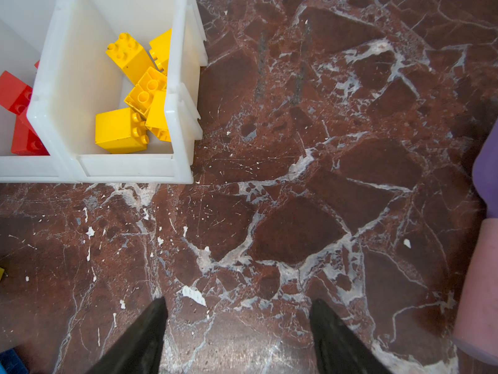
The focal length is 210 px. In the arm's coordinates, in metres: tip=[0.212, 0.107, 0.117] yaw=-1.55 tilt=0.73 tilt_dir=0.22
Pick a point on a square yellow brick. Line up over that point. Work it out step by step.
Square yellow brick: at (125, 51)
Going straight down, the gripper lands at: (253, 273)
Error right in the picture ≈ -0.127 m
Error up in the picture ≈ 0.214 m
Picture right, in the arm's axes = (cos(yaw), sin(yaw)) = (cos(-1.55), sin(-1.55)) = (0.021, -1.000)
Picture up, in the arm's axes = (-sin(yaw), cos(yaw)) = (1.000, 0.021)
Move = error right × picture right + error up × picture up = -0.127 × (0.021, -1.000) + 0.214 × (1.000, 0.021) = (0.211, 0.131) m
New position = tip + move = (0.212, 0.107) + (0.211, 0.131) = (0.423, 0.238) m
Length of the move = √(0.211² + 0.131²) = 0.248 m
Lined up before the move (within 0.02 m)? 0.248 ≥ 0.02, so no
